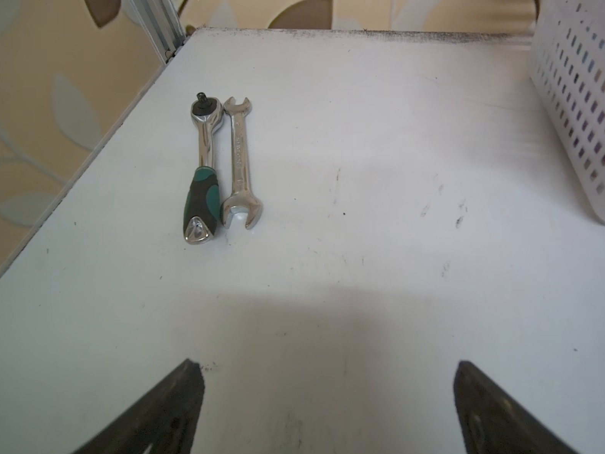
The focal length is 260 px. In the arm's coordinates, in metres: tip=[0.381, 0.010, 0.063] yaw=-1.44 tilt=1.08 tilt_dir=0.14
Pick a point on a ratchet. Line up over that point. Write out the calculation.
Ratchet: at (201, 170)
Where the gripper would land: (329, 388)
Error right in the image ≈ -0.101 m
Error up in the image ≈ 0.141 m
Image right, in the arm's axes = (cos(yaw), sin(yaw)) = (cos(-1.44), sin(-1.44)) = (0.130, -0.991)
Image up, in the arm's axes = (-sin(yaw), cos(yaw)) = (0.991, 0.130)
Move = error right × image right + error up × image up = -0.101 × (0.130, -0.991) + 0.141 × (0.991, 0.130) = (0.127, 0.118) m
New position = tip + move = (0.381, 0.010) + (0.127, 0.118) = (0.508, 0.128) m
Length of the move = √(0.127² + 0.118²) = 0.173 m
Lined up already (within 0.02 m)? 0.173 ≥ 0.02, so no
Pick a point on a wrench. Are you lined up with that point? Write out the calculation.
Wrench: at (240, 158)
Where the gripper would land: (329, 388)
Error right in the image ≈ -0.075 m
Error up in the image ≈ 0.160 m
Image right, in the arm's axes = (cos(yaw), sin(yaw)) = (cos(-1.44), sin(-1.44)) = (0.130, -0.991)
Image up, in the arm's axes = (-sin(yaw), cos(yaw)) = (0.991, 0.130)
Move = error right × image right + error up × image up = -0.075 × (0.130, -0.991) + 0.160 × (0.991, 0.130) = (0.149, 0.095) m
New position = tip + move = (0.381, 0.010) + (0.149, 0.095) = (0.530, 0.105) m
Length of the move = √(0.149² + 0.095²) = 0.177 m
Lined up (within 0.02 m)? 0.177 ≥ 0.02, so no
